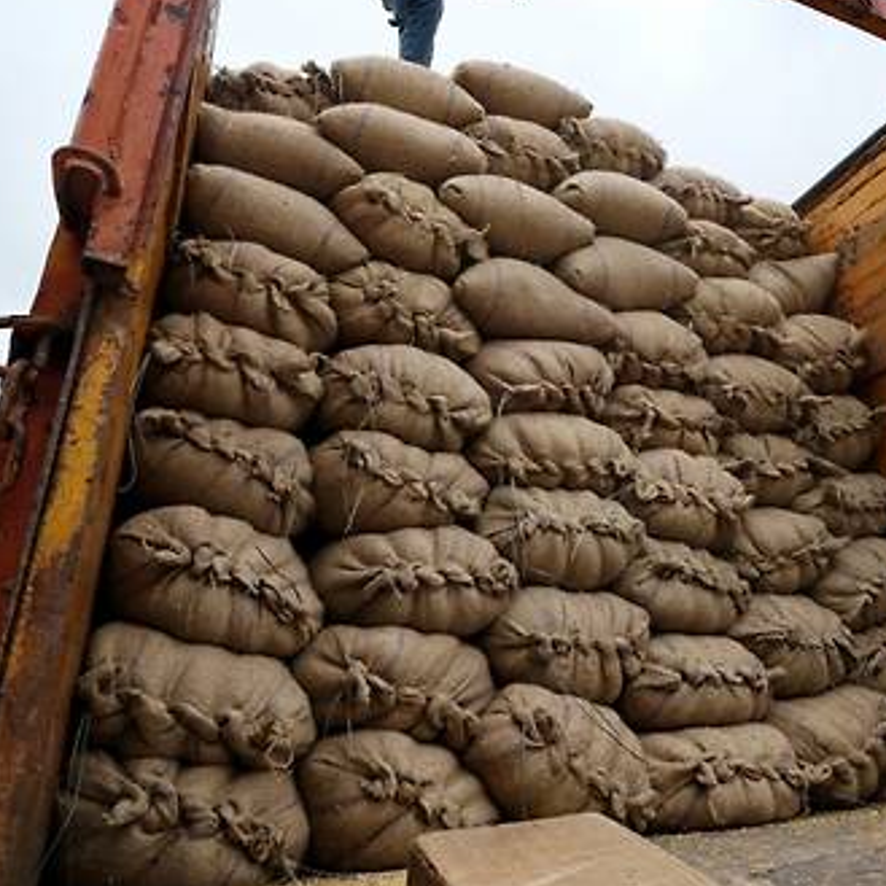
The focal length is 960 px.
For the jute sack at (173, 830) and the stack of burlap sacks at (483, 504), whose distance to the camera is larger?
Comparing the jute sack at (173, 830) with the stack of burlap sacks at (483, 504), the object at greater depth is the stack of burlap sacks.
